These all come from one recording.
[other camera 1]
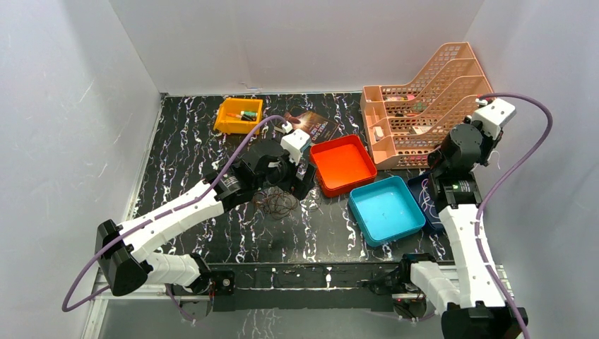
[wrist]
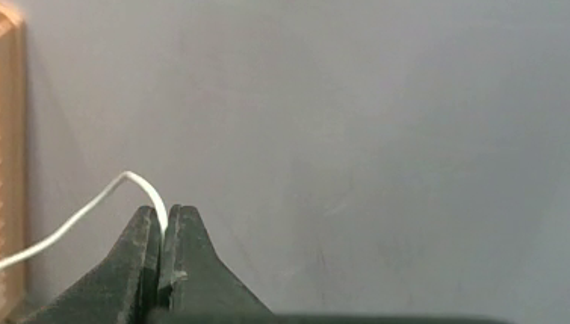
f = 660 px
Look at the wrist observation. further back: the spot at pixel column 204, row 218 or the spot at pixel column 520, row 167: spot at pixel column 204, row 218
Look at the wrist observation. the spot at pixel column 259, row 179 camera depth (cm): 30
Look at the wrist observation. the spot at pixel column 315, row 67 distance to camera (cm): 25
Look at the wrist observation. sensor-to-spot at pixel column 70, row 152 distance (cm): 35
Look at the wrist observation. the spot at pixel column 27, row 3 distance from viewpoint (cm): 29
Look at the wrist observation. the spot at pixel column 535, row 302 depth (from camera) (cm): 28
